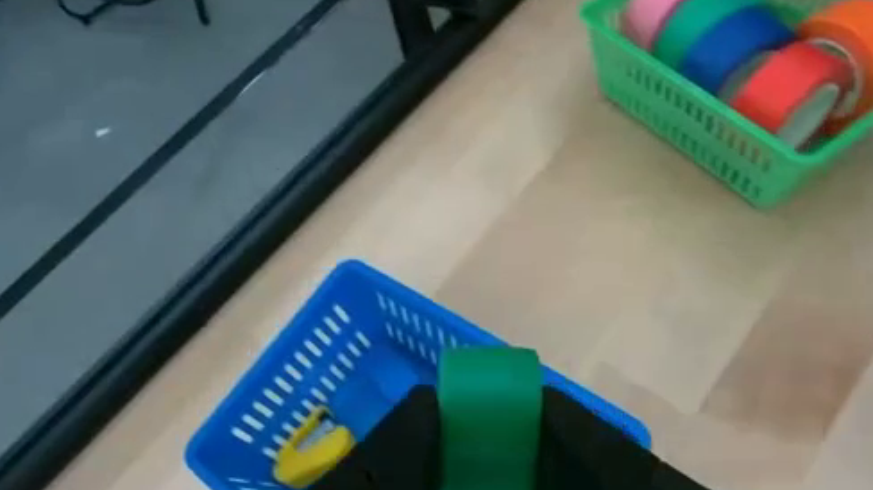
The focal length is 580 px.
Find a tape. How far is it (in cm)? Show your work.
Position in the image: (789, 93)
Opposite edges: (765, 127), (822, 48)
Apparent span = √((822 − 765)² + (127 − 48)²) = 97 px
True span ≈ 4.4 cm
Depth = focal length × true span ÷ apparent span = 580 × 4.4 ÷ 97 = 26.3 cm
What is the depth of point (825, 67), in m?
0.261
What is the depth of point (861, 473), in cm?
23.7
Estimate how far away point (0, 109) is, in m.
1.890
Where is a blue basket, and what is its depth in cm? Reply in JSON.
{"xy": [353, 353], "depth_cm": 29.2}
